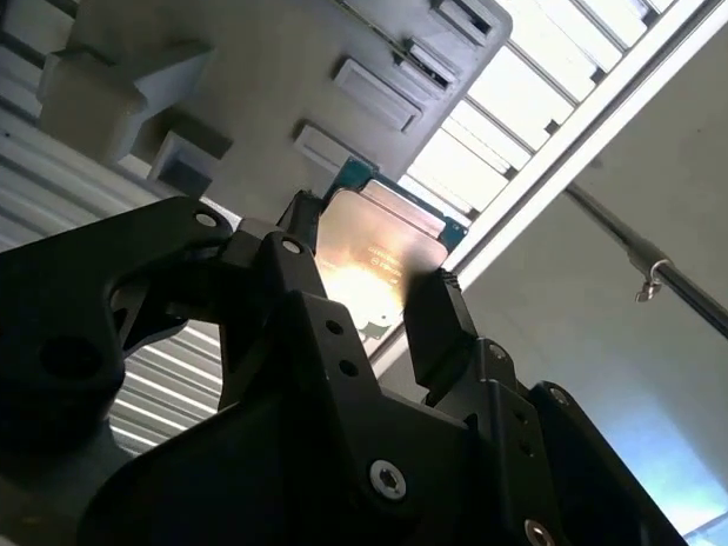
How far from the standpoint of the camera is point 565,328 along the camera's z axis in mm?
1477

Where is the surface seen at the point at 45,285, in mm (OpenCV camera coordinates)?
(-48, 2, 69)

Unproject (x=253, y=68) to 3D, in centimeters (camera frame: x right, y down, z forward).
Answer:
(-6.9, -12.7, 28.5)

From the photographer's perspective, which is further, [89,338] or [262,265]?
[262,265]

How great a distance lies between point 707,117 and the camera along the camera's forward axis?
114.6 centimetres

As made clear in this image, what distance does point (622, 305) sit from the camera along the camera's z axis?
56.47 inches

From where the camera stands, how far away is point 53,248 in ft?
0.247

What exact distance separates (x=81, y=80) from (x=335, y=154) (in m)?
0.167

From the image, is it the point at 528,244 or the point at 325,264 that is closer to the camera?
the point at 325,264

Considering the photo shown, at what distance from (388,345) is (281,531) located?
358 mm

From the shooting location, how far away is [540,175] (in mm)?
337

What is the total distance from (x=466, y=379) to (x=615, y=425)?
1.942 m

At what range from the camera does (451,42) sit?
0.280 metres

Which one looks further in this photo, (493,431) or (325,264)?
(325,264)

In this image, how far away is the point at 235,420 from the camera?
0.071 metres

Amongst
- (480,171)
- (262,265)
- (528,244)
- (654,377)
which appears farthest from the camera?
(654,377)

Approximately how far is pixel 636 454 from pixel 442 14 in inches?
81.40

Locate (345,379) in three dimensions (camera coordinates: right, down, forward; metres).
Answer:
(-0.003, 0.017, 0.075)

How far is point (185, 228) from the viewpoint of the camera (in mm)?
99

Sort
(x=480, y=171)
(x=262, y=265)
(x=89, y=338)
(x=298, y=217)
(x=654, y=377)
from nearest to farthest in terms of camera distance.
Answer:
(x=89, y=338) → (x=262, y=265) → (x=298, y=217) → (x=480, y=171) → (x=654, y=377)

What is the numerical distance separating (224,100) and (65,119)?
14.2cm

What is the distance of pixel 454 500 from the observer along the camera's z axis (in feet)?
0.239

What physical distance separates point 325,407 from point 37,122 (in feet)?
1.107
